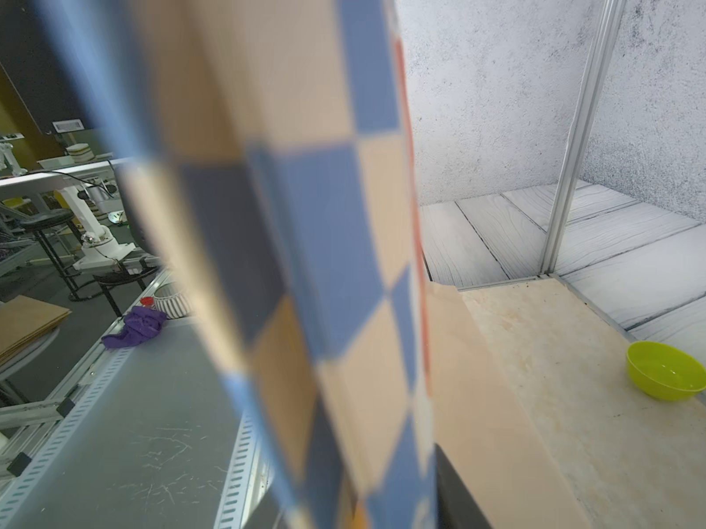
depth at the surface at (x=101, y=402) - 0.64 metres.
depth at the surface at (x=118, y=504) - 0.46 metres.
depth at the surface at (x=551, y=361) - 0.57 metres.
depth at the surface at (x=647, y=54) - 0.55 metres.
